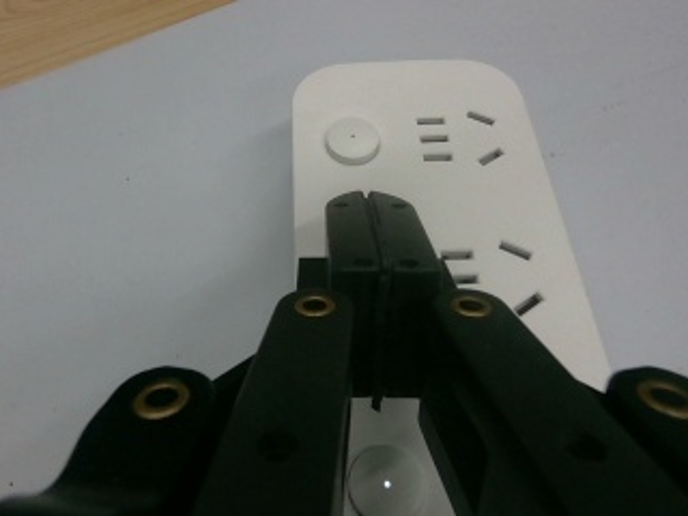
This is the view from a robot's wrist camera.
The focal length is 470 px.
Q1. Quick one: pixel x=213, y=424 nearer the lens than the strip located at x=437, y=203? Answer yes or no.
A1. Yes

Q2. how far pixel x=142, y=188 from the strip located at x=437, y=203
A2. 101 millimetres

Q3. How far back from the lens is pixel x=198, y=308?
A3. 139 millimetres

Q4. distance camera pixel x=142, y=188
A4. 159 millimetres

